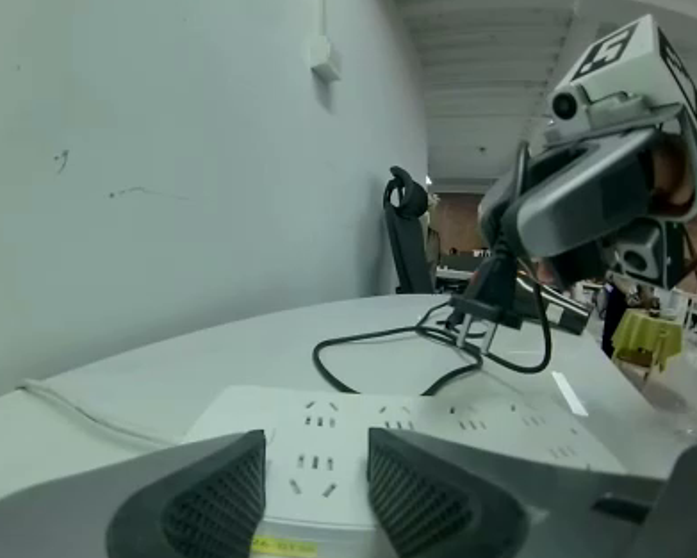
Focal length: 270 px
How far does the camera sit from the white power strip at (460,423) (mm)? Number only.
123
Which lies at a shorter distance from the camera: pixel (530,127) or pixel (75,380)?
pixel (75,380)
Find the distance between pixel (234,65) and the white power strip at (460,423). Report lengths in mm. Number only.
556
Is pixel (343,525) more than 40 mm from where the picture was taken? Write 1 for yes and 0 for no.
1
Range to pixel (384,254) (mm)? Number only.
1212
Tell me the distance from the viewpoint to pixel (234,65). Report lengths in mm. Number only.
365
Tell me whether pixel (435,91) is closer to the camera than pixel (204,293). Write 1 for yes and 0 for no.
0
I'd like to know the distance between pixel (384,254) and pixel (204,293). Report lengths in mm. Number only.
940
